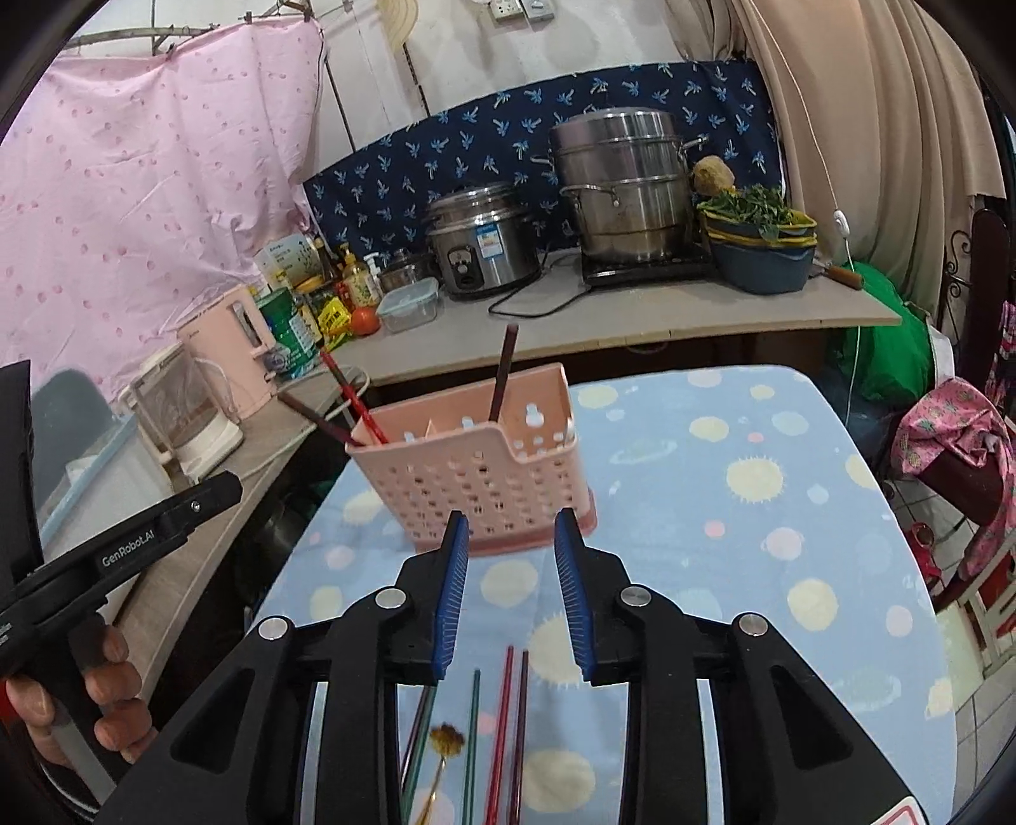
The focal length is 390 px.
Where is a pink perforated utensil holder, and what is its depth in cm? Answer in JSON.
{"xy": [477, 476], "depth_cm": 31.0}
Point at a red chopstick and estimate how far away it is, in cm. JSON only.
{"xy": [356, 400], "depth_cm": 34.7}
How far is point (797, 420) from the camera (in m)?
0.379
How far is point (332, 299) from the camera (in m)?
0.977
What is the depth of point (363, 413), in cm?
34.9
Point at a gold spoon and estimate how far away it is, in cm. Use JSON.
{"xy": [445, 743], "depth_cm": 21.8}
